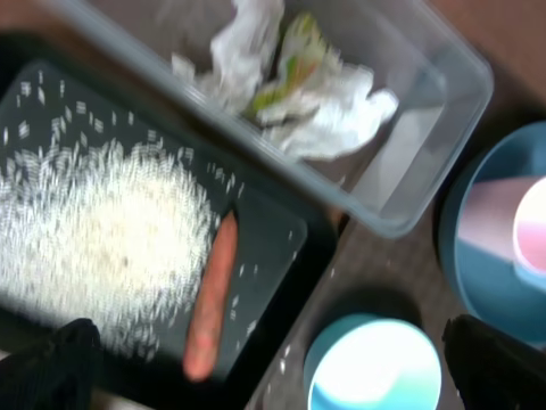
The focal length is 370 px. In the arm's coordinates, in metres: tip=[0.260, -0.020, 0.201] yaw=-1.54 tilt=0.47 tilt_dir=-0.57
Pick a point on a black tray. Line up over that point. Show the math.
Black tray: at (10, 57)
Spot straight below the gripper: (195, 229)
Offset right in the picture ≈ -0.122 m
Offset up in the picture ≈ 0.119 m
Picture right, in the arm's axes = (cos(yaw), sin(yaw)) = (cos(-1.54), sin(-1.54)) = (0.031, -1.000)
Picture up, in the arm's axes = (-sin(yaw), cos(yaw)) = (1.000, 0.031)
Move = offset right × picture right + offset up × picture up = -0.122 × (0.031, -1.000) + 0.119 × (1.000, 0.031) = (0.115, 0.126) m
New position = tip + move = (0.260, -0.020) + (0.115, 0.126) = (0.375, 0.106) m
Distance to move = √(0.115² + 0.126²) = 0.171 m
Lined up to begin with (within 0.02 m)? 0.171 ≥ 0.02, so no
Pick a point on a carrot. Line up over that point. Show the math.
Carrot: at (205, 328)
Spot straight below the gripper: (195, 229)
Offset right in the picture ≈ 0.005 m
Offset up in the picture ≈ -0.073 m
Picture right, in the arm's axes = (cos(yaw), sin(yaw)) = (cos(-1.54), sin(-1.54)) = (0.031, -1.000)
Picture up, in the arm's axes = (-sin(yaw), cos(yaw)) = (1.000, 0.031)
Move = offset right × picture right + offset up × picture up = 0.005 × (0.031, -1.000) + (-0.073) × (1.000, 0.031) = (-0.073, -0.007) m
New position = tip + move = (0.260, -0.020) + (-0.073, -0.007) = (0.187, -0.027) m
Distance to move = √((-0.073)² + (-0.007)²) = 0.073 m
Lined up to begin with (within 0.02 m)? 0.073 ≥ 0.02, so no
